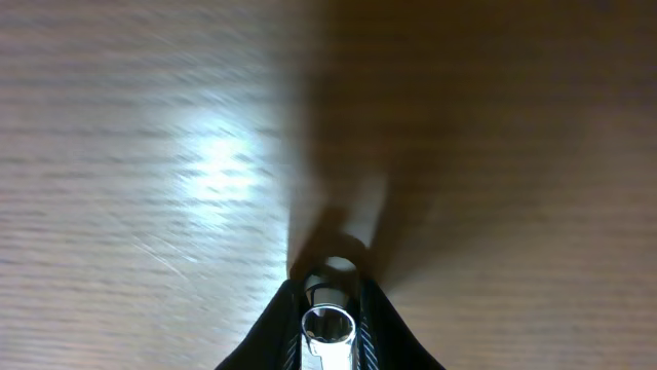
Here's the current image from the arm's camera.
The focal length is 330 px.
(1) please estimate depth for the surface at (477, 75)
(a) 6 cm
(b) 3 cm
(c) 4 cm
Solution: (a) 6 cm
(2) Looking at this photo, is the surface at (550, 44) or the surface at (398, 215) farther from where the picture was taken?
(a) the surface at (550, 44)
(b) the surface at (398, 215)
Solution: (b) the surface at (398, 215)
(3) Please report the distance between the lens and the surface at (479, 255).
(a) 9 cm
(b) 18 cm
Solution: (a) 9 cm
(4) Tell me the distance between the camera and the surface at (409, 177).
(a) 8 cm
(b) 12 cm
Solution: (a) 8 cm
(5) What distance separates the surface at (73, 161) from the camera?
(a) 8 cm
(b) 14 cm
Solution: (a) 8 cm
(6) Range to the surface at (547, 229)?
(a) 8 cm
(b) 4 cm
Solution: (a) 8 cm
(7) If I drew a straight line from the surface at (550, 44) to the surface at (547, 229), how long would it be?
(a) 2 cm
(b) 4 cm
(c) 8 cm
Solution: (b) 4 cm
